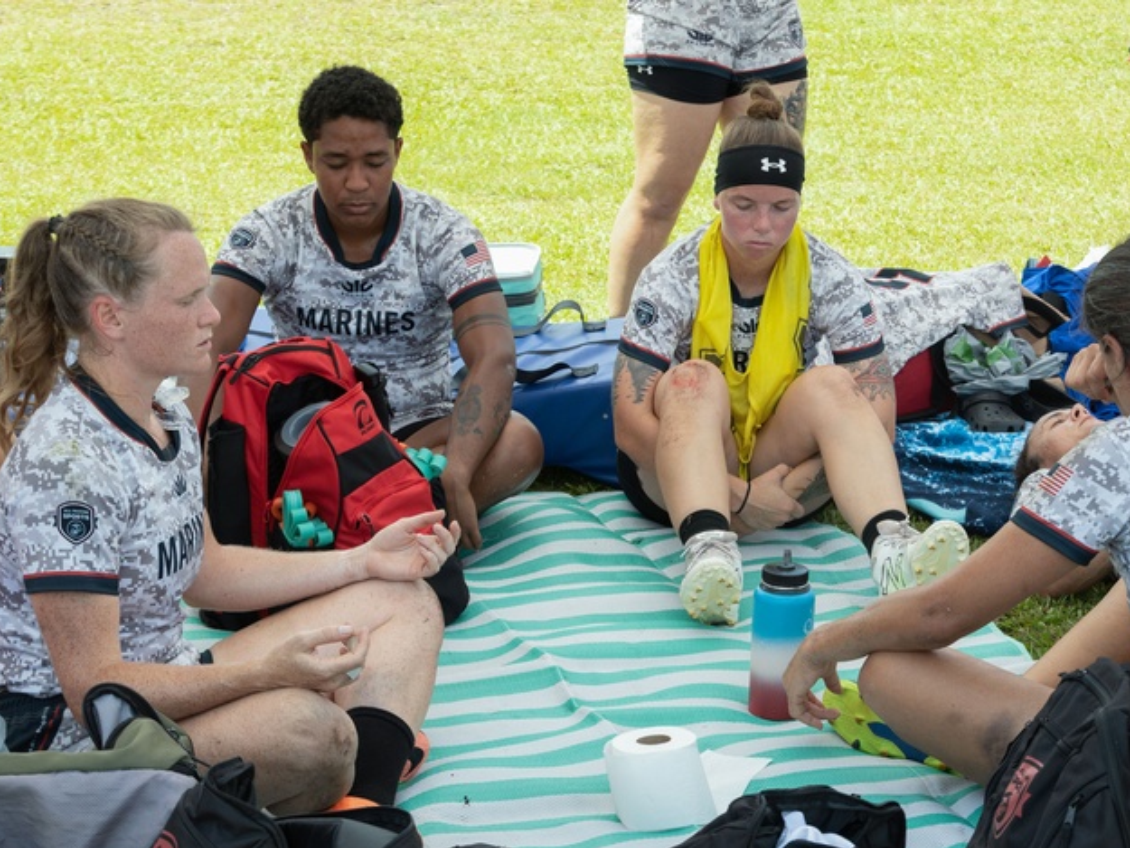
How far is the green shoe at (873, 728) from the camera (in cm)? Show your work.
Edges: (843, 681), (943, 771)
Real span parallel to the image plane ≈ 28.5 cm
Span in the image = √((943 − 843)² + (771 − 681)²) = 135 px
Focal length ≈ 1910 px
Depth = focal length × real span ÷ span in the image = 1910 × 28.5 ÷ 135 = 403.2 cm
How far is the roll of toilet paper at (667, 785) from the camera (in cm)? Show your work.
Edges: (607, 779), (708, 779)
Real span parallel to the image plane ≈ 19.6 cm
Span in the image = 708 − 607 = 101 px
Depth = focal length × real span ÷ span in the image = 1910 × 19.6 ÷ 101 = 370.7 cm
